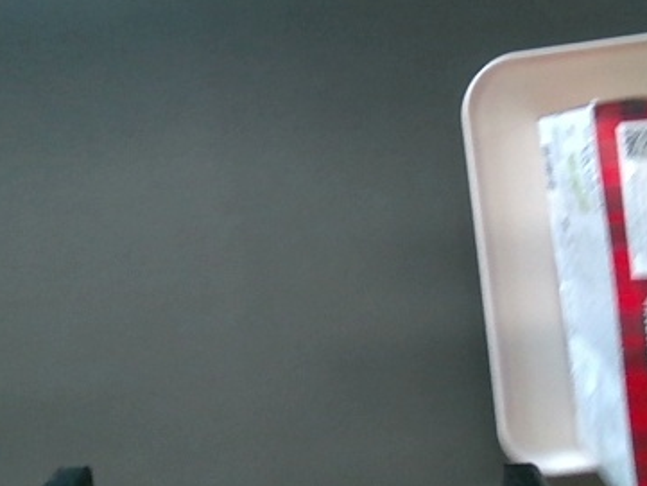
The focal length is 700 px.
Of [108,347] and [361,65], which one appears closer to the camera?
[361,65]

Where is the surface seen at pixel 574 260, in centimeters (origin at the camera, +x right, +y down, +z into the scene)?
(14.6, 1.0, 40.0)

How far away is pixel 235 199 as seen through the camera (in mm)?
443

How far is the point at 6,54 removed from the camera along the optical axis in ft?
1.455

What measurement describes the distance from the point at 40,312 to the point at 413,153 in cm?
26.3

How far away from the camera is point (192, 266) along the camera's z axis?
44.9cm

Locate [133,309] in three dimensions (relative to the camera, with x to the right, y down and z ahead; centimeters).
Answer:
(-12.3, 4.3, 45.5)

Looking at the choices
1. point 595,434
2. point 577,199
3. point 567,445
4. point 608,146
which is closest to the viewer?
point 608,146

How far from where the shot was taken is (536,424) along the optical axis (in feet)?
1.451

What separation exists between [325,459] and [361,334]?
3.44 inches

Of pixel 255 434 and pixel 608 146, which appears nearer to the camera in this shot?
pixel 608 146

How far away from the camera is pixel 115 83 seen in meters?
0.440

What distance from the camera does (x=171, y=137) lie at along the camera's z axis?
1.448 feet

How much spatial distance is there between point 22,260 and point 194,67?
16.9 cm

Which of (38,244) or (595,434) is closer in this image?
(595,434)

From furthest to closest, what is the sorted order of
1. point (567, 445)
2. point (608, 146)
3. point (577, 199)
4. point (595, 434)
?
1. point (567, 445)
2. point (595, 434)
3. point (577, 199)
4. point (608, 146)

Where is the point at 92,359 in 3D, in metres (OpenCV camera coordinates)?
(-0.152, 0.077, 0.461)

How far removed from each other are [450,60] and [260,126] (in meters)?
0.124

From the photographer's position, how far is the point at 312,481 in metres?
0.457

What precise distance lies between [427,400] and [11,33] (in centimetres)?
35.2

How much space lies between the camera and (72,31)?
0.439m

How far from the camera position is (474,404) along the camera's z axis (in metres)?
0.445

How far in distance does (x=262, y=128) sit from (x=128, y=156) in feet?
0.288
